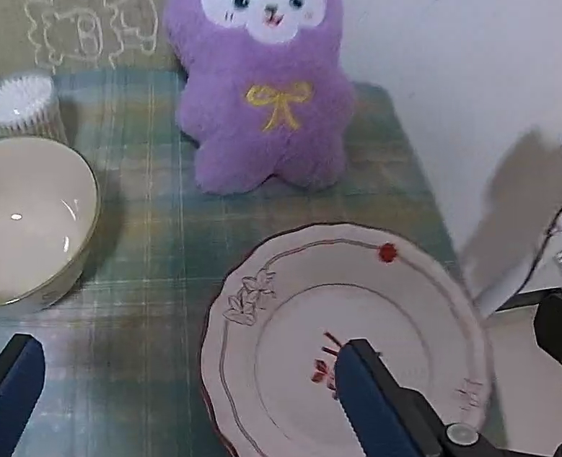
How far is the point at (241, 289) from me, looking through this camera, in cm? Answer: 25.6 cm.
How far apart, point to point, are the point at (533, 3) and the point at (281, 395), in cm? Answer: 47.7 cm.
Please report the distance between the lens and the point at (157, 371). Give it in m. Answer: 0.247 m.
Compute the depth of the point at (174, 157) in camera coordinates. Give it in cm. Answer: 34.9 cm.
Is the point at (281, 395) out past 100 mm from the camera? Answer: Yes.
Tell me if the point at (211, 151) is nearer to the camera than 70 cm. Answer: Yes.
